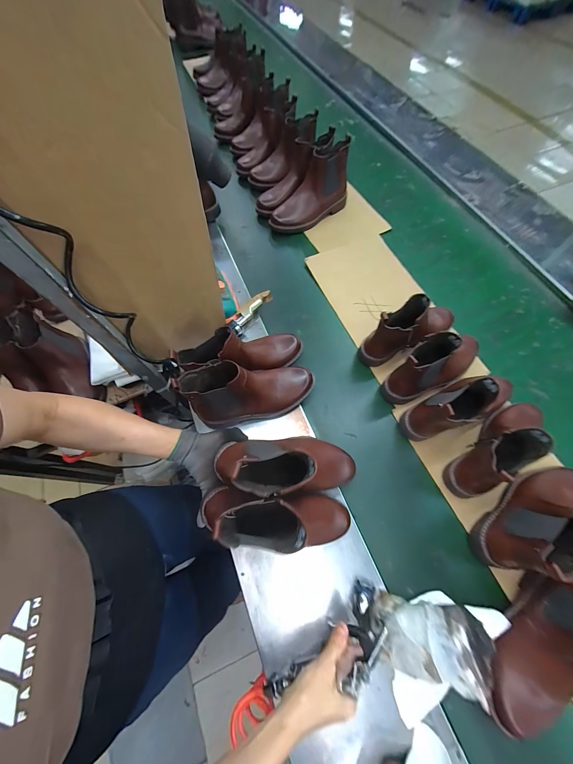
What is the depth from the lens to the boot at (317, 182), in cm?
82.9
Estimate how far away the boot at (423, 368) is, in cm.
59.0
